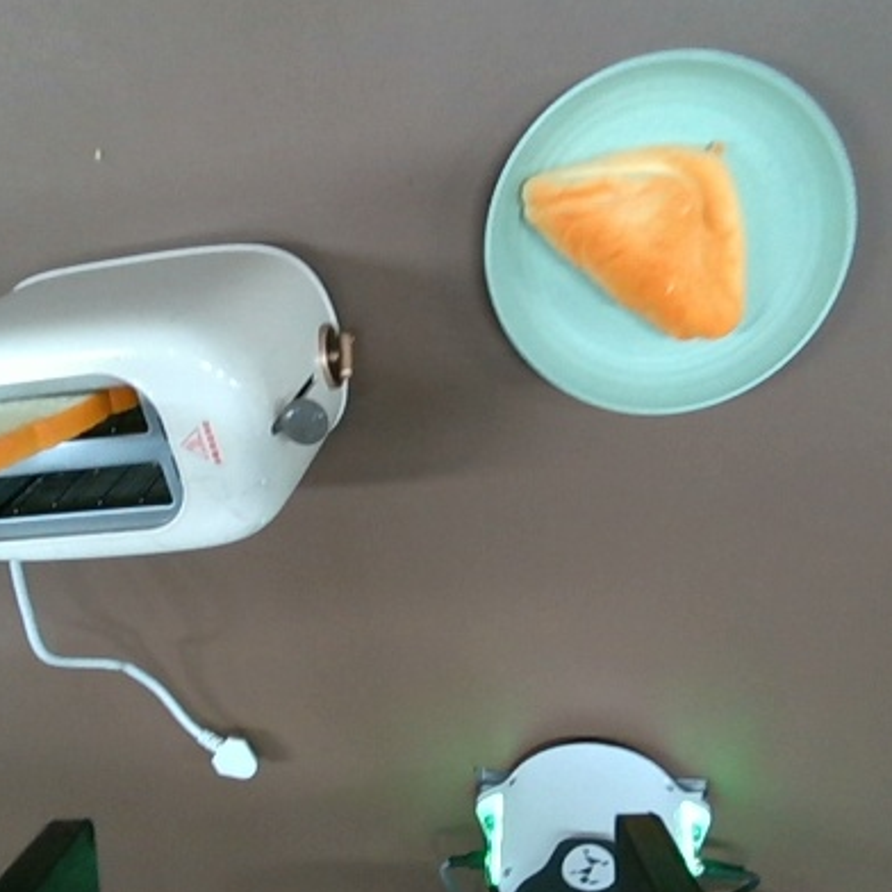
How far from the camera would you say the plate is?
I'd estimate 46.8 cm.
Would a ruler show the plate as wider than 10 cm?
yep
